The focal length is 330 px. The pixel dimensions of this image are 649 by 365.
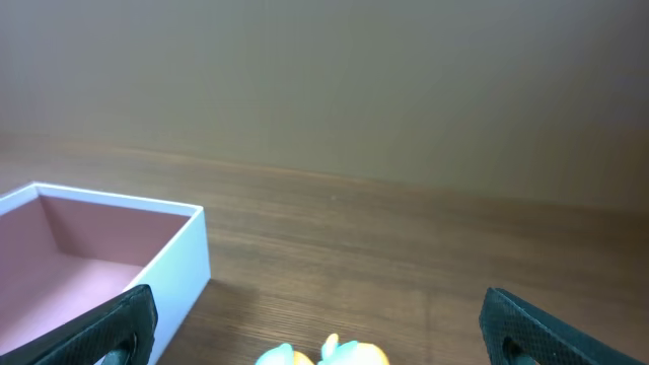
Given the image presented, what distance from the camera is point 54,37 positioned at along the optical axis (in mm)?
621

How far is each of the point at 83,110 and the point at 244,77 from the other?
0.37 m

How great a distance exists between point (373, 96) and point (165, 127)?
41.8 cm

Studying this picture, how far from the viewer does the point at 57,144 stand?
672 mm

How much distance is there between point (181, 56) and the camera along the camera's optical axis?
59.6cm

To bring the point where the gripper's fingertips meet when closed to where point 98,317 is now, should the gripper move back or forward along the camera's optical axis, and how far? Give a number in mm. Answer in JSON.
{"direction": "back", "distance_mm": 23}

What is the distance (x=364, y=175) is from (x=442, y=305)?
323mm

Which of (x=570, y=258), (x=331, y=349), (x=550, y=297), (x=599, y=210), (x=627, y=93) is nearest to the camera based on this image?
(x=331, y=349)

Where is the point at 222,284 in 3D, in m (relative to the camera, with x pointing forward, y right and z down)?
(0.355, -0.107, 0.112)

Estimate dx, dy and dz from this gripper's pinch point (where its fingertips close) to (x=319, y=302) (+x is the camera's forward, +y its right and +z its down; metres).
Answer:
(0.247, -0.001, 0.092)

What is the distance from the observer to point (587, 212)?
57.4cm

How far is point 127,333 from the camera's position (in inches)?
3.17

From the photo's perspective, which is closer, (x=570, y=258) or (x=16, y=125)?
(x=570, y=258)

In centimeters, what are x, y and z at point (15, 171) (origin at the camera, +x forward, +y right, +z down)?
(55.3, -51.9, -1.6)

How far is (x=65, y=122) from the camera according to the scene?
0.70 meters

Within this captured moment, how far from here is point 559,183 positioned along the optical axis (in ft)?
1.90

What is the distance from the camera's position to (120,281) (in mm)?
344

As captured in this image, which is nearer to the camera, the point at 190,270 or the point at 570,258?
the point at 190,270

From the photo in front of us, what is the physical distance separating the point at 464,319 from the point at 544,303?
10.5 centimetres

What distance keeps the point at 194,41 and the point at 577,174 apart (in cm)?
71.2

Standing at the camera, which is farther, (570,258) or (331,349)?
(570,258)

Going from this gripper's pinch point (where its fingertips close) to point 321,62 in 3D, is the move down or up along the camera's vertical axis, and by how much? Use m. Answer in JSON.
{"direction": "up", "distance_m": 0.237}

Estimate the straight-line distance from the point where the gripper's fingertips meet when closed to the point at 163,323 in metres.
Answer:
0.24

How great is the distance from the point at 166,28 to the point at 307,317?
544 millimetres

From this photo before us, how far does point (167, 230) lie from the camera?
0.34 metres

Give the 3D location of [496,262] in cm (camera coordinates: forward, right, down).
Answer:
(42.6, 22.8, 10.5)

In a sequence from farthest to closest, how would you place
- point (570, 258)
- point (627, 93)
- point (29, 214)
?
point (627, 93)
point (570, 258)
point (29, 214)
